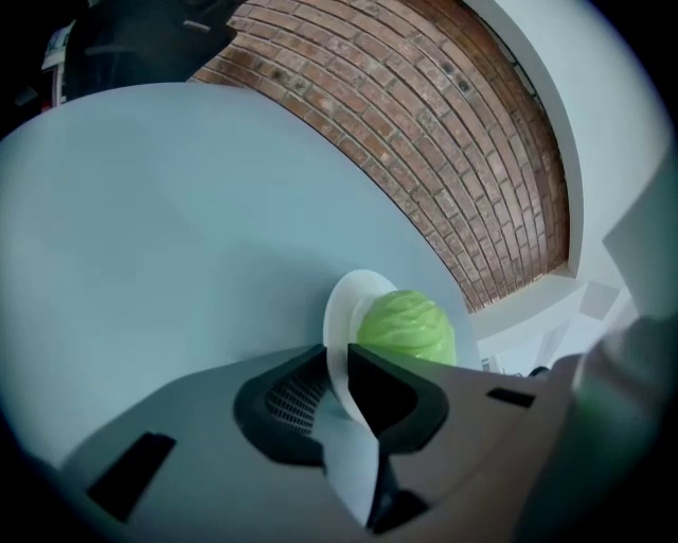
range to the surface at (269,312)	4 inches
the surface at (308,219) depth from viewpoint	7 inches
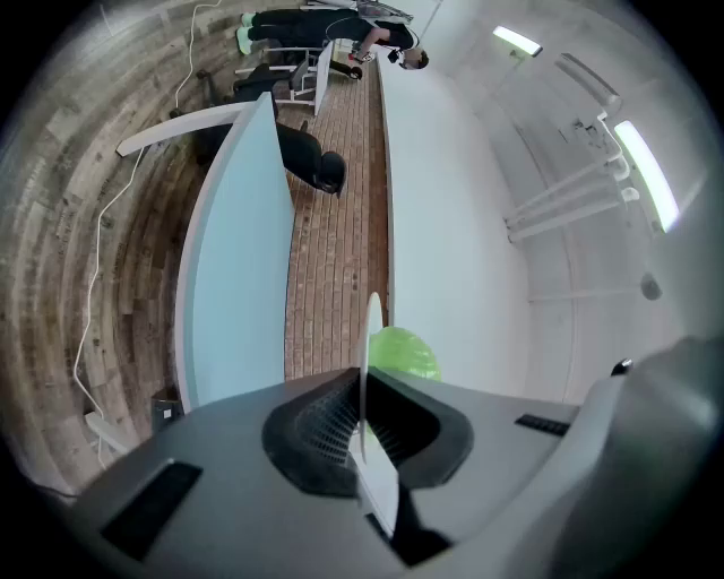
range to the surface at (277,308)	32 inches
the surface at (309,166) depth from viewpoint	30 inches
